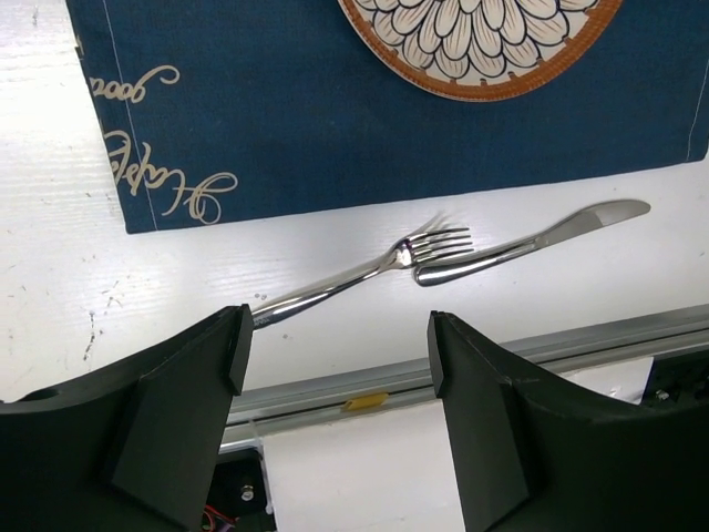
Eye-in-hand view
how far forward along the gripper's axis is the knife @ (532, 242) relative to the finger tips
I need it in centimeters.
Approx. 17.3 centimeters
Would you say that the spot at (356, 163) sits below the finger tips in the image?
No
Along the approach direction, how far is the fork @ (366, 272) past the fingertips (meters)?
Approx. 0.135 meters
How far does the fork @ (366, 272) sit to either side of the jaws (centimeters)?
Right by 1.4 centimeters
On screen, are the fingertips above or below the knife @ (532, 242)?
Below
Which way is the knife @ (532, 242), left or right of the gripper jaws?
Right
